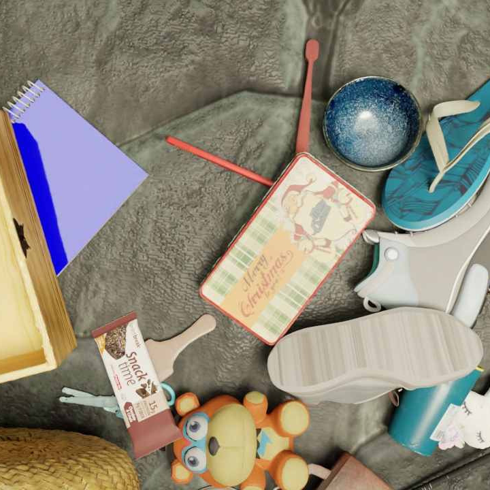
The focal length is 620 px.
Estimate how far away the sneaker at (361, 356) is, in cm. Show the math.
Opposite edges: (270, 379), (476, 333)
Physical size parallel to the image plane ≈ 24.3 cm
Apparent size = √((476 − 270)² + (379 − 333)²) = 211 px
Distance = focal length × physical size ÷ apparent size = 620 × 24.3 ÷ 211 = 71.4 cm
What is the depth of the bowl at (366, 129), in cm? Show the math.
Opposite edges: (323, 123), (422, 123)
Physical size parallel to the image plane ≈ 11.8 cm
Apparent size = 422 − 323 = 99 px
Distance = focal length × physical size ÷ apparent size = 620 × 11.8 ÷ 99 = 73.9 cm
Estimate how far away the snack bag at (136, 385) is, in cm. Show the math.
Opposite edges: (109, 322), (158, 449)
Physical size parallel to the image plane ≈ 15.3 cm
Apparent size = √((158 − 109)² + (449 − 322)²) = 136 px
Distance = focal length × physical size ÷ apparent size = 620 × 15.3 ÷ 136 = 69.8 cm
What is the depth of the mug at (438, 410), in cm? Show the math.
Opposite edges: (478, 367), (424, 455)
Physical size parallel to the image plane ≈ 12.4 cm
Apparent size = √((478 − 424)² + (455 − 367)²) = 103 px
Distance = focal length × physical size ÷ apparent size = 620 × 12.4 ÷ 103 = 74.6 cm
